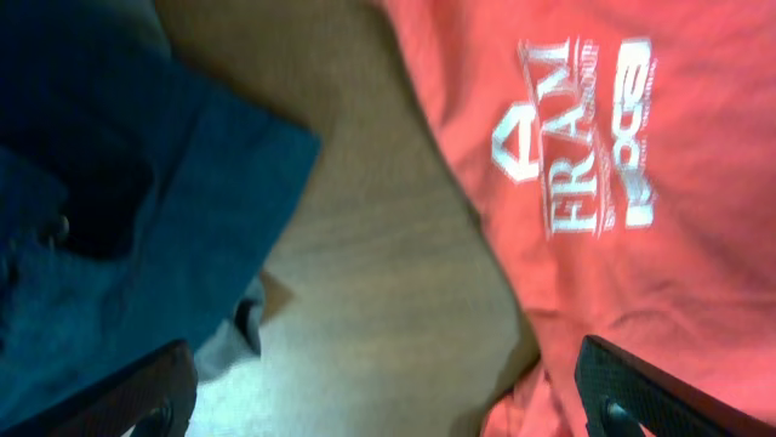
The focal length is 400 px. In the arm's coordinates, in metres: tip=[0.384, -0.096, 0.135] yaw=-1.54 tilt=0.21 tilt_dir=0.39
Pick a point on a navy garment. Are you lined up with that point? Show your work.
Navy garment: pixel (123, 182)
Going straight down, the gripper lands at: (405, 214)
Error right in the image ≈ -0.120 m
Error up in the image ≈ 0.028 m
Image right, in the arm's axes = (cos(yaw), sin(yaw)) = (cos(-1.54), sin(-1.54)) = (0.031, -1.000)
Image up, in the arm's axes = (-sin(yaw), cos(yaw)) = (1.000, 0.031)
Move = error right * image right + error up * image up = -0.120 * (0.031, -1.000) + 0.028 * (1.000, 0.031) = (0.024, 0.121) m
Target = tip + move = (0.384, -0.096) + (0.024, 0.121) = (0.408, 0.025) m
Distance to move = sqrt(0.024^2 + 0.121^2) = 0.123 m
Lined up (within 0.02 m)? 0.123 >= 0.02, so no
